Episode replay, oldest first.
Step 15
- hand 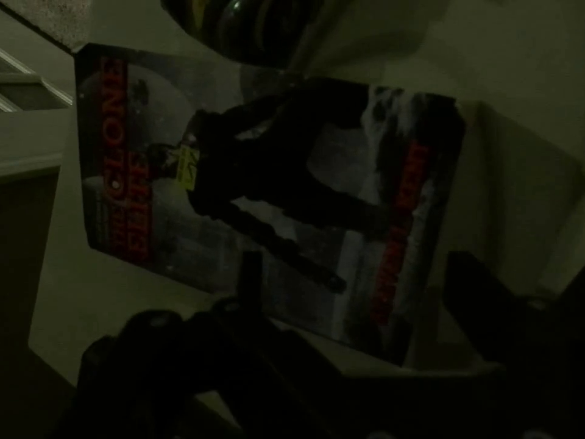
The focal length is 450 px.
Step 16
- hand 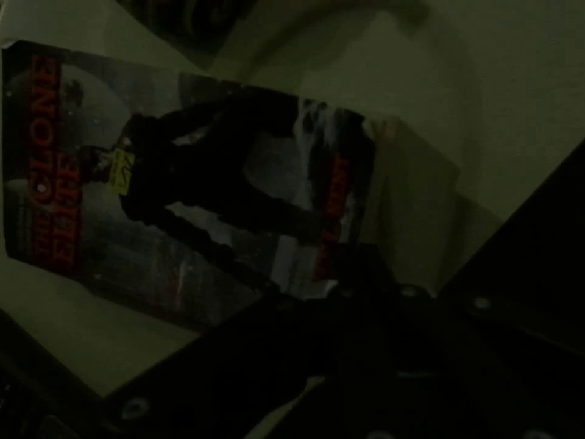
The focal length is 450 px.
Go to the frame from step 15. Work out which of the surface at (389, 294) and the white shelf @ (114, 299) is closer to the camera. surface at (389, 294)
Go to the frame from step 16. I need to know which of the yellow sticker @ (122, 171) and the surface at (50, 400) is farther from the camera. surface at (50, 400)
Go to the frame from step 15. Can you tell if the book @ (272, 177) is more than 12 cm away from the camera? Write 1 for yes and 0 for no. 1
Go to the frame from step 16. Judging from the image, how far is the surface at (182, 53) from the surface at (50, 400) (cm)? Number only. 19.7
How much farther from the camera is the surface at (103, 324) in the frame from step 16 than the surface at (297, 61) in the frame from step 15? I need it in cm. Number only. 5.5
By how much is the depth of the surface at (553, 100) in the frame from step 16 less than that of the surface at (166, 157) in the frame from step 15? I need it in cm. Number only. 3.0
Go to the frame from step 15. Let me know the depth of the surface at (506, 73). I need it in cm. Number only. 16.6
